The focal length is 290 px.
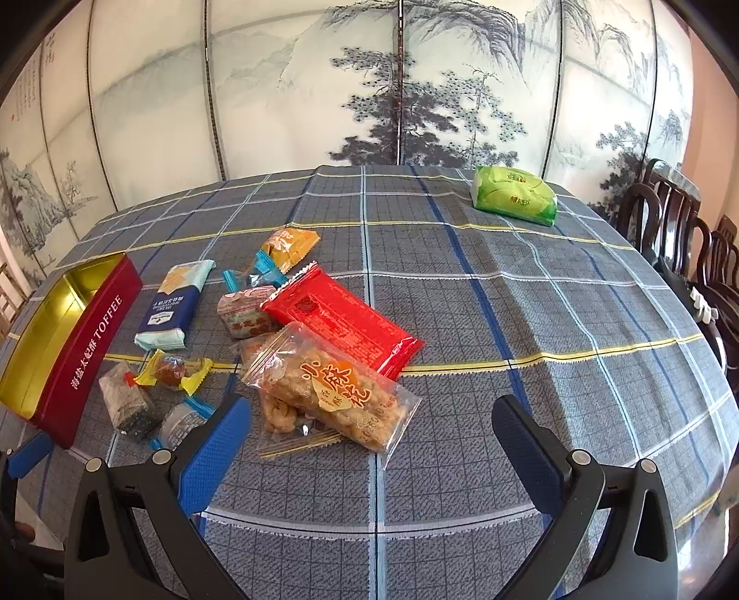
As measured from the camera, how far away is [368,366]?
0.186 metres

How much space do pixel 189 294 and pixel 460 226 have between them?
332mm

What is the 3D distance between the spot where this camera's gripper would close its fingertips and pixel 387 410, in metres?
0.034

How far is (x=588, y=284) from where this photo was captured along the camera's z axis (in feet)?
0.899

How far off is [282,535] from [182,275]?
27.1 centimetres

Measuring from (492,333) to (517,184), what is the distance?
0.940ft

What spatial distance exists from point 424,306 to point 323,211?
0.230 metres

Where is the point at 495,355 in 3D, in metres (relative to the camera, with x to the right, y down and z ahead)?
(0.098, 0.033, 0.206)

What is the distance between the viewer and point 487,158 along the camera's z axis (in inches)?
27.02

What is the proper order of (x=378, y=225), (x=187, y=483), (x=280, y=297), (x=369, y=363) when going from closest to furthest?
(x=187, y=483)
(x=369, y=363)
(x=280, y=297)
(x=378, y=225)

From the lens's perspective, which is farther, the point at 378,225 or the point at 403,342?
the point at 378,225

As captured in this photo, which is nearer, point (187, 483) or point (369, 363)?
point (187, 483)

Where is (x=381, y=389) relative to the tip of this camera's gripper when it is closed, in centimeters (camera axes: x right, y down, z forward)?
(0.5, 0.8, 3.4)

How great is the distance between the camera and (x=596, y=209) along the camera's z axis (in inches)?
31.33

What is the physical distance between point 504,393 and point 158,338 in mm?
286

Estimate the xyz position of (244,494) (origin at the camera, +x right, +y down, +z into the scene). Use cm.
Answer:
(-7.6, 10.8, 13.2)

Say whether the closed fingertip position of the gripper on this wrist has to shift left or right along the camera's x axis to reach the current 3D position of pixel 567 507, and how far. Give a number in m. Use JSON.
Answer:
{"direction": "right", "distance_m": 0.045}

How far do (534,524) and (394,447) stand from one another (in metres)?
0.104

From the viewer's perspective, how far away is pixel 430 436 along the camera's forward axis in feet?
0.536

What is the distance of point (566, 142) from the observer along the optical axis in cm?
63.6

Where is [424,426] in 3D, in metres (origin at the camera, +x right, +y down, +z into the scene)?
(0.034, 0.072, 0.168)

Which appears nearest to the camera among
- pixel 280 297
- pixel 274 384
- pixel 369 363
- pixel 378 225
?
pixel 274 384

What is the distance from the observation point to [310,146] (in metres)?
0.642

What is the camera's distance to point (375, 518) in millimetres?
127

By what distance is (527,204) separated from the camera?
1.180 ft

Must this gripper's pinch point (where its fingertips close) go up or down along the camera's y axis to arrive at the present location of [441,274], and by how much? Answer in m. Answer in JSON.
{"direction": "up", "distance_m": 0.075}

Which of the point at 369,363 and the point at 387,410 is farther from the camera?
the point at 369,363
